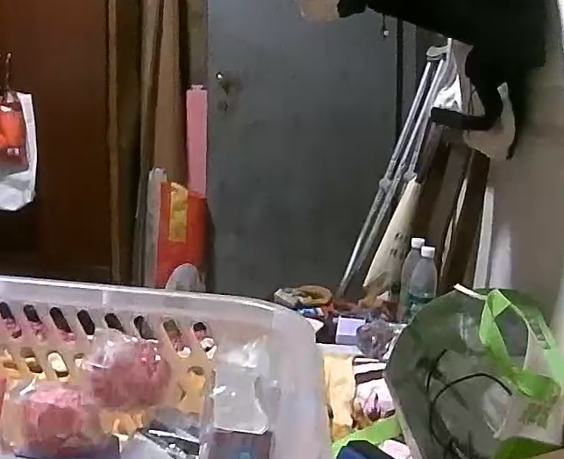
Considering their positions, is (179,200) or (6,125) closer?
(6,125)

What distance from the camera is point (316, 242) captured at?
269.8 cm

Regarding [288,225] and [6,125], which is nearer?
[6,125]

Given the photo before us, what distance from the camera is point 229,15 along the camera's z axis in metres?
2.53

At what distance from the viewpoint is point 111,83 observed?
2286mm

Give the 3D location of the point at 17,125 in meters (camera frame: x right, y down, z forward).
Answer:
(-0.930, -0.390, 2.196)

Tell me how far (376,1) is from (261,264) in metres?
1.69

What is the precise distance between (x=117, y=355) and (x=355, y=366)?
0.78m

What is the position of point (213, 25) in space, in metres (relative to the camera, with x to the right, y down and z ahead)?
(-0.247, -0.817, 2.538)

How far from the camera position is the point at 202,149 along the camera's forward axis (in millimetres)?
2668

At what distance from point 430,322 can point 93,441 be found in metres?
0.59

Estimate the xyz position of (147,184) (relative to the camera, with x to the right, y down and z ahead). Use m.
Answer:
(-0.521, -0.177, 2.524)

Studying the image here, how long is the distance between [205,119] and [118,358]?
2.38 metres

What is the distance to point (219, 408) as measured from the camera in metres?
0.24

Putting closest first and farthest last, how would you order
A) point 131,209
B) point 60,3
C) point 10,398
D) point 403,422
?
point 10,398 < point 403,422 < point 60,3 < point 131,209

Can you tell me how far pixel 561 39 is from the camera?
1.08 metres

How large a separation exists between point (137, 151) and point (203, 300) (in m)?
2.27

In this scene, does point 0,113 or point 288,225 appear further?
point 288,225

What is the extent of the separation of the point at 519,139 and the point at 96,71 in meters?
1.53

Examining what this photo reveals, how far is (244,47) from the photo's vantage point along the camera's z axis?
256.1 centimetres

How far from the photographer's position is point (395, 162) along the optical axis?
1913 millimetres

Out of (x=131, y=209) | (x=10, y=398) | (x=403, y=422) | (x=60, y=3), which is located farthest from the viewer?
(x=131, y=209)

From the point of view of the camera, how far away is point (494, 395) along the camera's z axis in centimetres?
92.1
